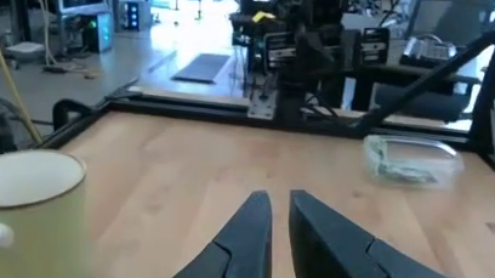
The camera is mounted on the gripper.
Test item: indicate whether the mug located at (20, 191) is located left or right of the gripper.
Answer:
The answer is left.
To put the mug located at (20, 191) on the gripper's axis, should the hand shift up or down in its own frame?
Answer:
It's down.
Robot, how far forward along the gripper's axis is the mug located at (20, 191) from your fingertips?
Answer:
Around 20.0 cm to go.
